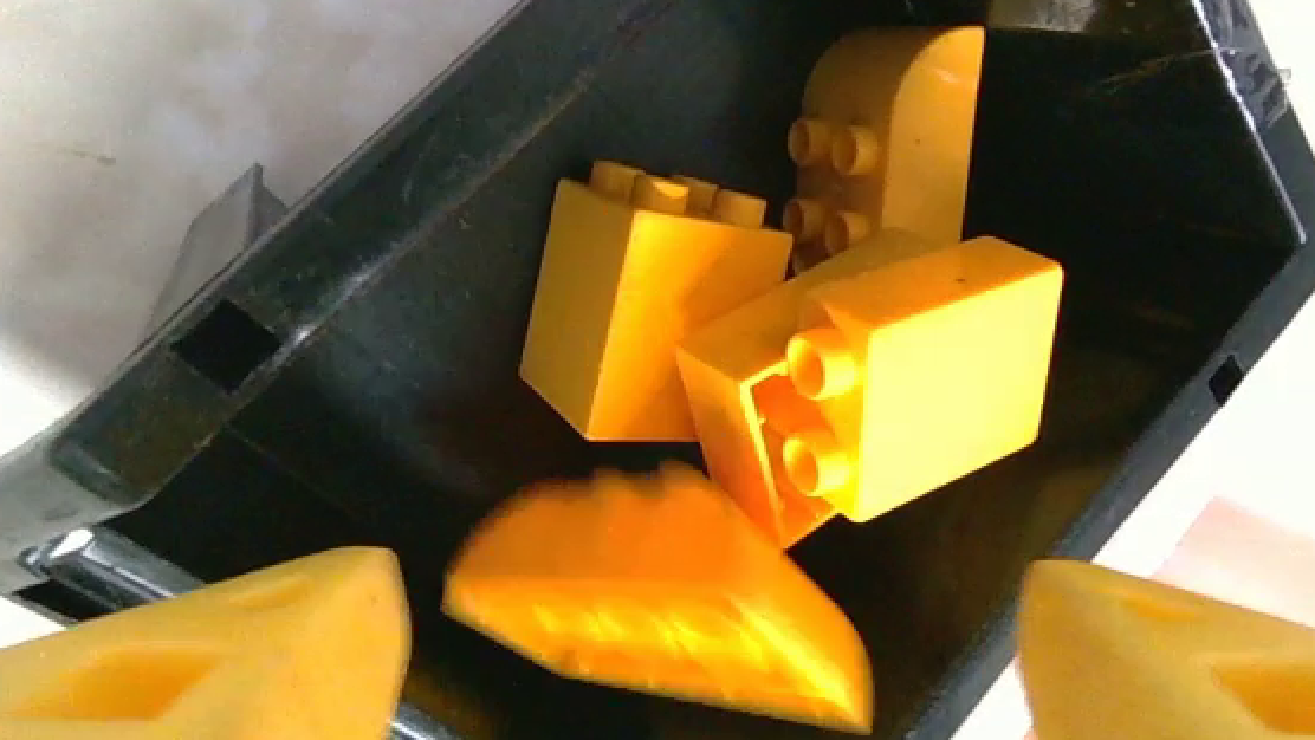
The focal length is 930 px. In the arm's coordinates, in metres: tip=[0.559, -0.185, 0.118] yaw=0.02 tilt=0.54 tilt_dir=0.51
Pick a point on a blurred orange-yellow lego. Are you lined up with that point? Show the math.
Blurred orange-yellow lego: pixel (663, 596)
Where the gripper would land: (481, 350)
Gap right in the picture ≈ 0.012 m
Gap up in the picture ≈ -0.022 m
Picture right, in the arm's axes = (cos(yaw), sin(yaw)) = (cos(0.02), sin(0.02)) = (1.000, 0.020)
Picture up, in the arm's axes = (-sin(yaw), cos(yaw)) = (-0.020, 1.000)
Move = gap right × picture right + gap up × picture up = 0.012 × (1.000, 0.020) + (-0.022) × (-0.020, 1.000) = (0.012, -0.022) m
Goal = tip + move = (0.559, -0.185) + (0.012, -0.022) = (0.571, -0.207) m
Length of the move = √(0.012² + (-0.022)²) = 0.025 m
Lined up (within 0.02 m)? 0.025 ≥ 0.02, so no
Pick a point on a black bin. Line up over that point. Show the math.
Black bin: pixel (320, 277)
Where the gripper would land: (481, 350)
Gap right in the picture ≈ -0.032 m
Gap up in the picture ≈ 0.032 m
Picture right, in the arm's axes = (cos(yaw), sin(yaw)) = (cos(0.02), sin(0.02)) = (1.000, 0.020)
Picture up, in the arm's axes = (-sin(yaw), cos(yaw)) = (-0.020, 1.000)
Move = gap right × picture right + gap up × picture up = -0.032 × (1.000, 0.020) + 0.032 × (-0.020, 1.000) = (-0.033, 0.031) m
Goal = tip + move = (0.559, -0.185) + (-0.033, 0.031) = (0.526, -0.154) m
Length of the move = √((-0.033)² + 0.031²) = 0.045 m
Lined up already (within 0.02 m)? 0.045 ≥ 0.02, so no
